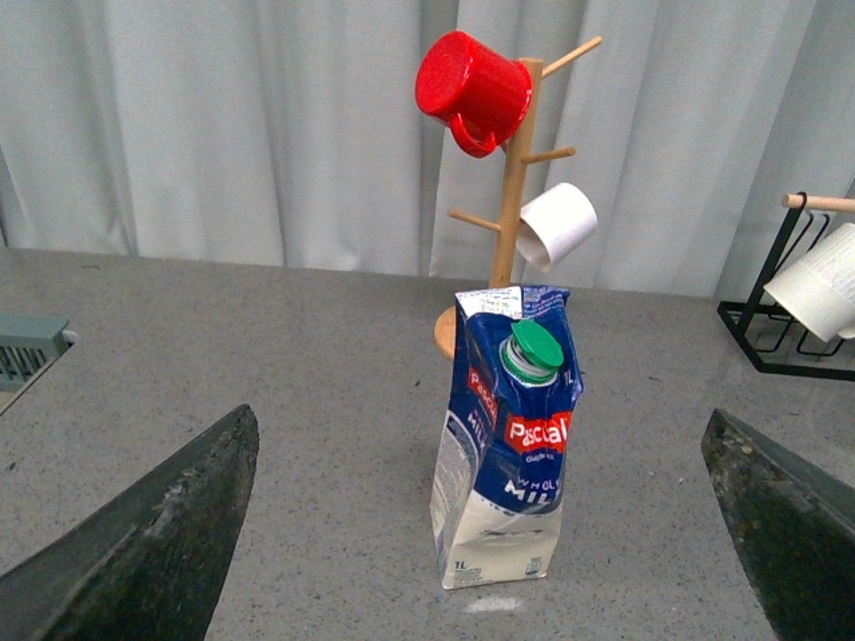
Prompt: Which vertical direction in the frame moves the gripper toward the red mug?
Response: up

Prompt: Along the camera's axes, how far is it from the red mug located at 476,90 to the wooden mug tree located at 517,147 in each of left/right, up/down and forward/back? In centimeters, please. Use signs: + is right and up and forward.
Response: [4.3, -2.0, 6.9]

Prompt: camera frame: the location of the wooden mug tree located at 517,147 relative to the small white cup located at 559,219, as left/right, up/down, forward/back distances? In centimeters, please. Positive means right and up and forward.
Response: [-4.8, 5.4, -4.8]

